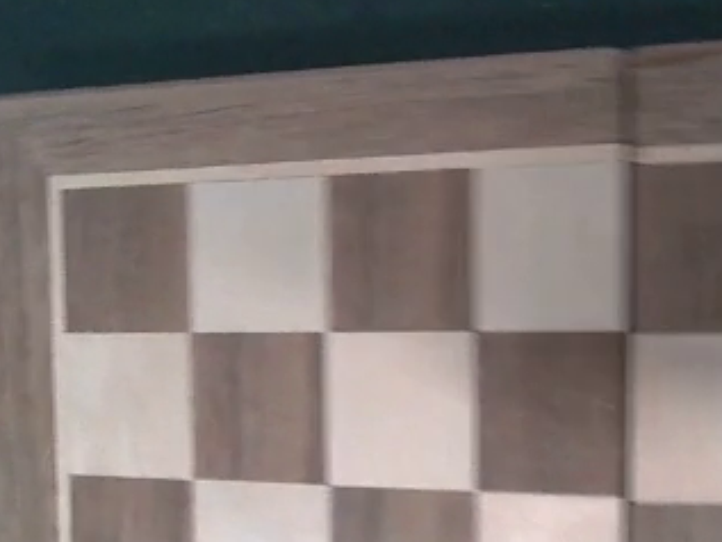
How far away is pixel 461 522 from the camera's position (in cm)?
16.8

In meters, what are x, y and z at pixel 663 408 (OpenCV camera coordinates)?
(0.055, 0.025, 0.158)

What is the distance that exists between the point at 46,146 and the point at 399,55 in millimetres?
79

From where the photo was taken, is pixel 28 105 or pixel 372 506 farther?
pixel 28 105

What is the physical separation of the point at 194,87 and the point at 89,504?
3.58 inches

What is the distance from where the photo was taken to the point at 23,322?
0.651 ft

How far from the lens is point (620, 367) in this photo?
160mm

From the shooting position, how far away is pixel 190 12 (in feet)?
0.715

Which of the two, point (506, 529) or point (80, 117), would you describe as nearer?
point (506, 529)

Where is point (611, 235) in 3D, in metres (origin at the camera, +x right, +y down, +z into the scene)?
(0.046, -0.006, 0.162)

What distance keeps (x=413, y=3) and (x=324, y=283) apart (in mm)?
68

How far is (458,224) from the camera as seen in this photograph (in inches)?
6.71

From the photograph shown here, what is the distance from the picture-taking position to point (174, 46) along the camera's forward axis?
219mm

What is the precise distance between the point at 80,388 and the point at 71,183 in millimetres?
44

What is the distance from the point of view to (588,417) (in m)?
0.161

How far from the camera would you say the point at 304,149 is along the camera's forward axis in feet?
0.592

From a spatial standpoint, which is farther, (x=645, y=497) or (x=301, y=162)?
(x=301, y=162)

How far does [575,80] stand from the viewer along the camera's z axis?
0.542 ft

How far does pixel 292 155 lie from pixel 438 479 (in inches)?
2.75

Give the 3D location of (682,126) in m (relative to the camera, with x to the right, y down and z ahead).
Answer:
(0.057, -0.026, 0.159)
